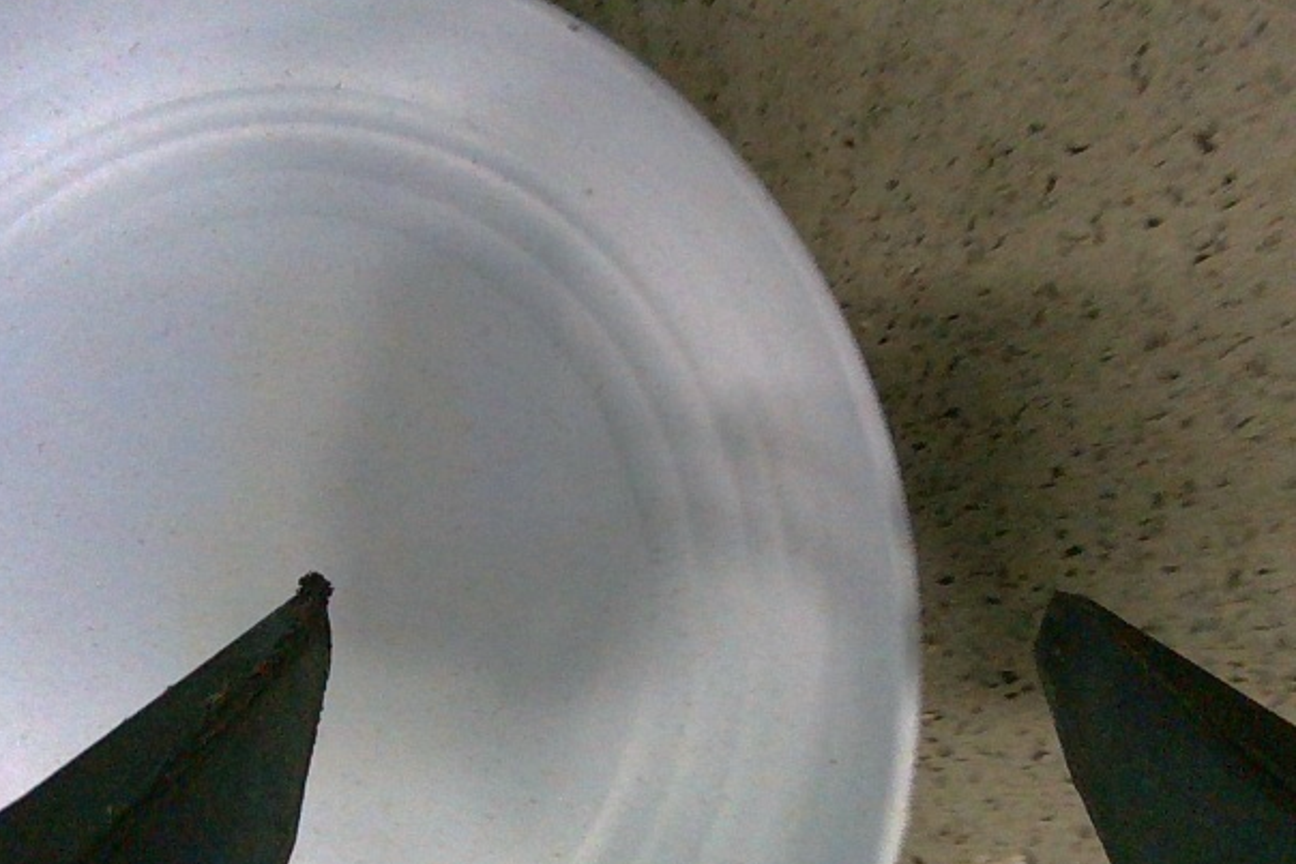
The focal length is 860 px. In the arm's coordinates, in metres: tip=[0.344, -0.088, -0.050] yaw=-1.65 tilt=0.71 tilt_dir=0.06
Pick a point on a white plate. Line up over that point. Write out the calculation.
White plate: at (335, 266)
Going straight down, the gripper lands at: (684, 609)
Offset right in the image ≈ -0.060 m
Offset up in the image ≈ 0.055 m
Image right, in the arm's axes = (cos(yaw), sin(yaw)) = (cos(-1.65), sin(-1.65)) = (-0.079, -0.997)
Image up, in the arm's axes = (-sin(yaw), cos(yaw)) = (0.997, -0.079)
Move = offset right × image right + offset up × image up = -0.060 × (-0.079, -0.997) + 0.055 × (0.997, -0.079) = (0.060, 0.055) m
Target = tip + move = (0.344, -0.088) + (0.060, 0.055) = (0.404, -0.033) m
Distance to move = √(0.060² + 0.055²) = 0.081 m
Lined up before moving (within 0.02 m)? 0.081 ≥ 0.02, so no
